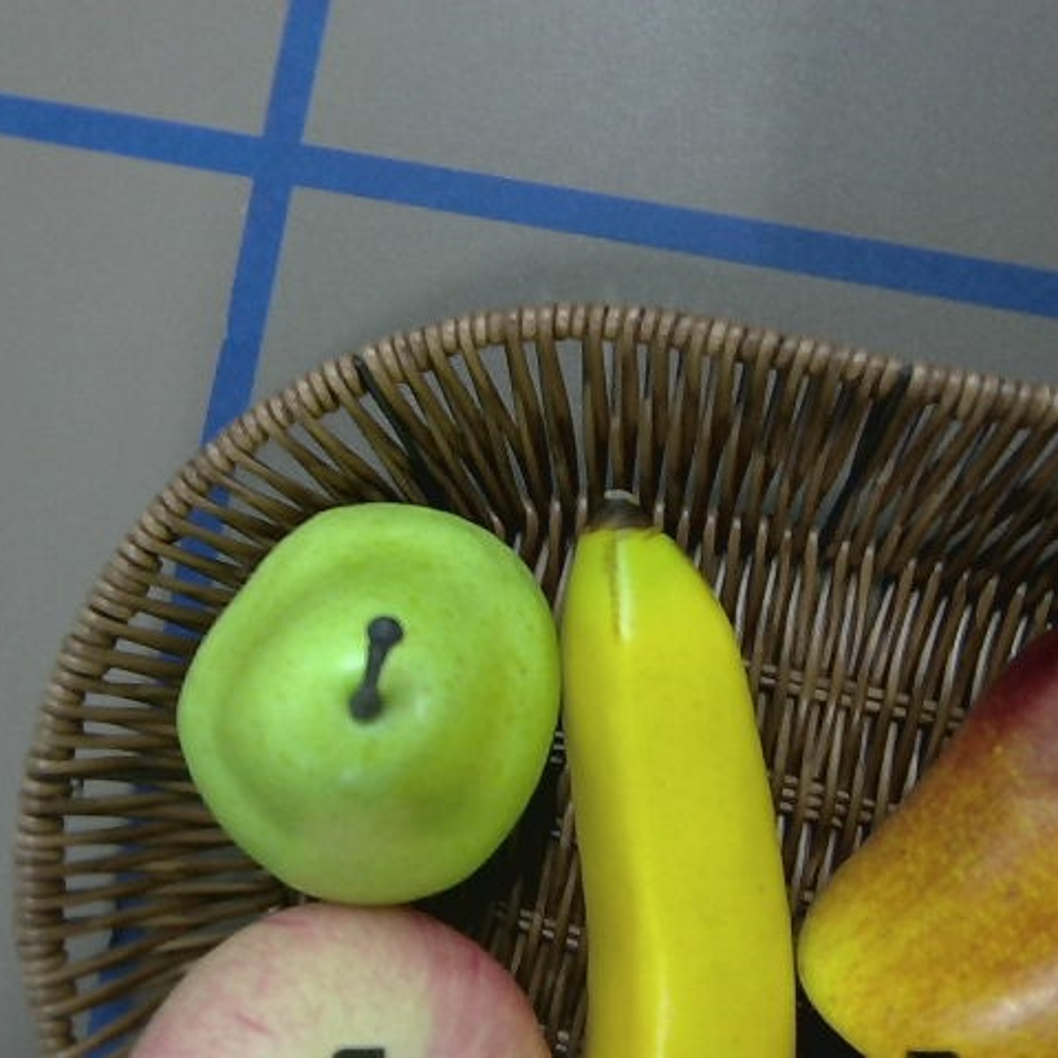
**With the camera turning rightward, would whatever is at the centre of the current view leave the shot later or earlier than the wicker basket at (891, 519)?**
earlier

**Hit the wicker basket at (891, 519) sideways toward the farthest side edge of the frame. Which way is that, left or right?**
left

